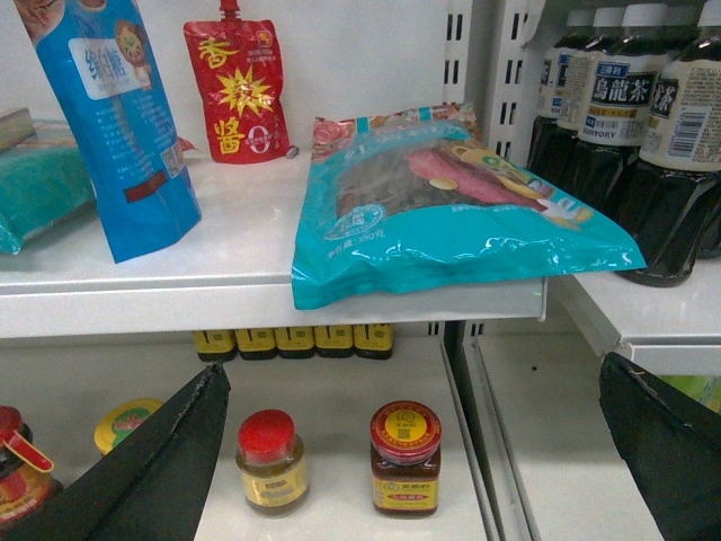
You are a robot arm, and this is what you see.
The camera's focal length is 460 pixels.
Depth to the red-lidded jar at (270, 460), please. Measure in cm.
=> 42.9
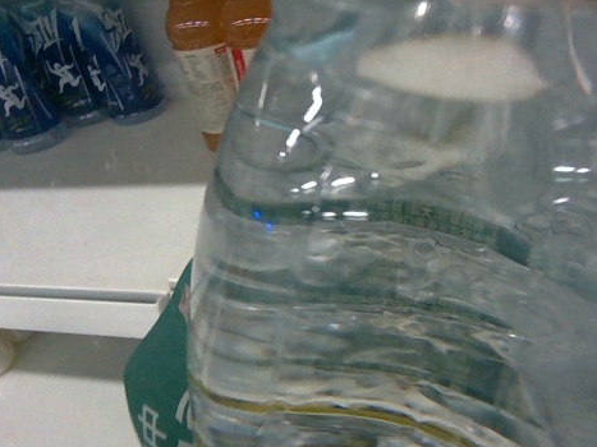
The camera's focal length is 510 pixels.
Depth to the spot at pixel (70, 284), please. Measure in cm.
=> 40.4
